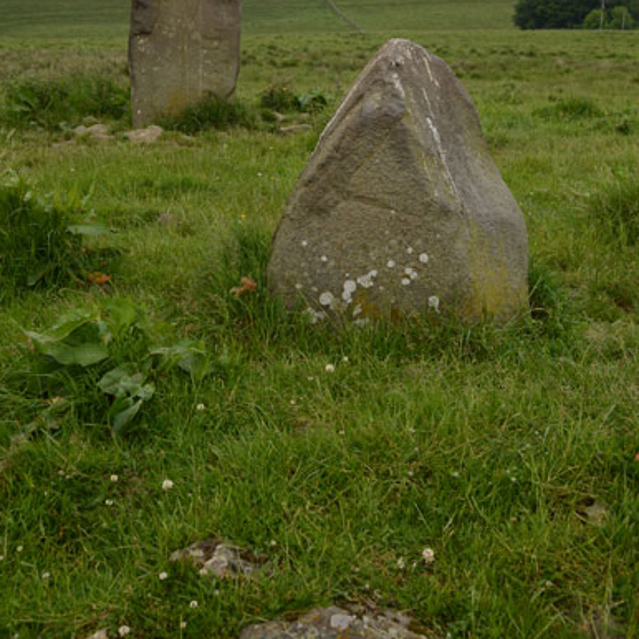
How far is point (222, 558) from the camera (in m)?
2.750
